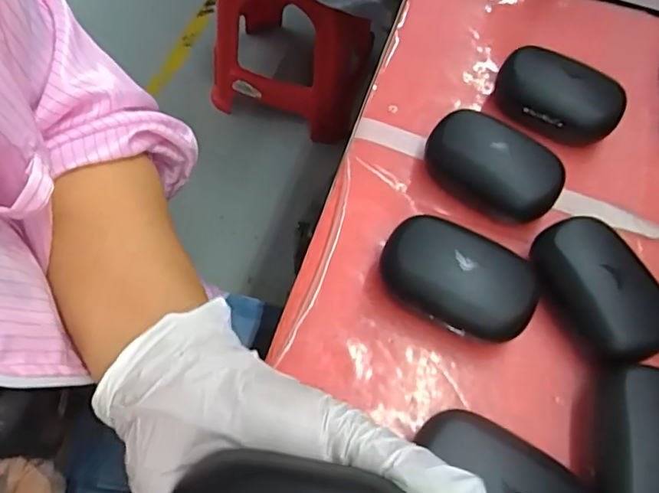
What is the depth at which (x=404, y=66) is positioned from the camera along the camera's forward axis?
0.420 meters

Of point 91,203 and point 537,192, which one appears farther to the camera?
point 537,192

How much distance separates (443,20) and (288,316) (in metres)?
0.286

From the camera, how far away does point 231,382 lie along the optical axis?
0.656ft

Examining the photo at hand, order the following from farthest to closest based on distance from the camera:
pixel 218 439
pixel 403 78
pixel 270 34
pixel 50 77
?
pixel 270 34
pixel 403 78
pixel 50 77
pixel 218 439

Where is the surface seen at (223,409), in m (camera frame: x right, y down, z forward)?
(-0.038, 0.059, 0.196)

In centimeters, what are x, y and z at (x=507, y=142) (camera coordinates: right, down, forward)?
(10.9, -6.4, 33.4)

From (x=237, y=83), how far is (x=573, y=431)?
3.776 feet

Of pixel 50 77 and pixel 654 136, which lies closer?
pixel 50 77

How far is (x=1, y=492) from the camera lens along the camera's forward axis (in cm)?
19.8

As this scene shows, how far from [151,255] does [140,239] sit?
0.012 metres

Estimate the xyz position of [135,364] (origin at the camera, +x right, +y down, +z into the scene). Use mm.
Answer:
(-76, 46, 213)

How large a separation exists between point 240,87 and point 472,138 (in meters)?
1.041

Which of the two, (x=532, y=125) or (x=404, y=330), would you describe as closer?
(x=404, y=330)

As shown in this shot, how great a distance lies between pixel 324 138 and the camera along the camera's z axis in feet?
4.607

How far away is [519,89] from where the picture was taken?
37.5 centimetres

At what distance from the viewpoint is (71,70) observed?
10.17 inches

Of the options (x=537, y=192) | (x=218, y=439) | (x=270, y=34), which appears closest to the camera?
(x=218, y=439)

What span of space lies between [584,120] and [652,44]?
13.3 centimetres

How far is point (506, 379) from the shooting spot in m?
0.299

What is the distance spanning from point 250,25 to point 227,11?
1.488 feet

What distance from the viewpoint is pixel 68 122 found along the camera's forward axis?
0.266 meters

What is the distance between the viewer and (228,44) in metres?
1.224
